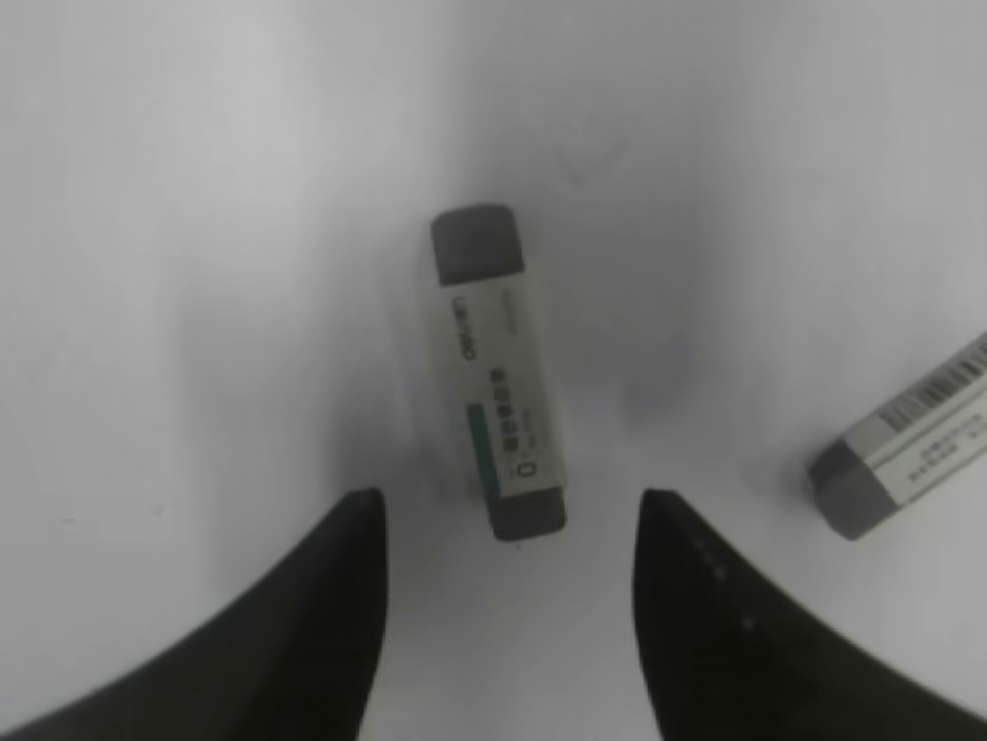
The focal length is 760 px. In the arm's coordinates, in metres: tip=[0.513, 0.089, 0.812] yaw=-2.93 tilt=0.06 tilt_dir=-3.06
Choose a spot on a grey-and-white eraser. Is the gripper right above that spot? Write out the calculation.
Grey-and-white eraser: pixel (497, 372)
Spot straight below the gripper: (497, 459)
Offset right in the picture ≈ 0.000 m
Offset up in the picture ≈ 0.017 m
Picture right, in the arm's axes = (cos(yaw), sin(yaw)) = (cos(-2.93), sin(-2.93)) = (-0.978, -0.210)
Picture up, in the arm's axes = (-sin(yaw), cos(yaw)) = (0.210, -0.978)
Move = offset right · picture right + offset up · picture up = 0.000 · (-0.978, -0.210) + 0.017 · (0.210, -0.978) = (0.004, -0.017) m
Target = tip + move = (0.513, 0.089) + (0.004, -0.017) = (0.517, 0.072) m
Distance to move = √(0.004² + (-0.017)²) = 0.017 m
Lined up (within 0.02 m)? 0.017 < 0.02, so yes
